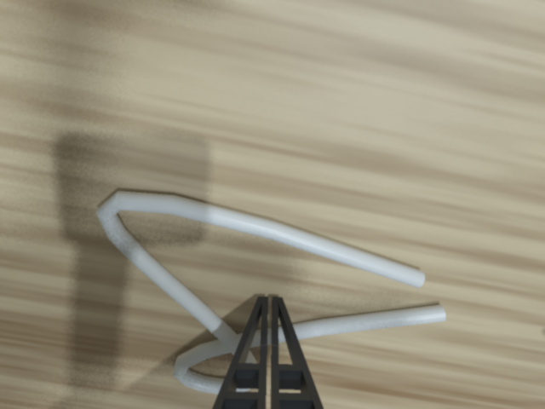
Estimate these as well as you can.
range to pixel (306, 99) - 10.1 centimeters
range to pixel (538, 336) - 13.7 centimeters
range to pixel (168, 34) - 9.5 centimeters
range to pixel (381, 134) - 10.5 centimeters
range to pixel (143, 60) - 9.7 centimeters
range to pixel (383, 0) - 9.1 centimeters
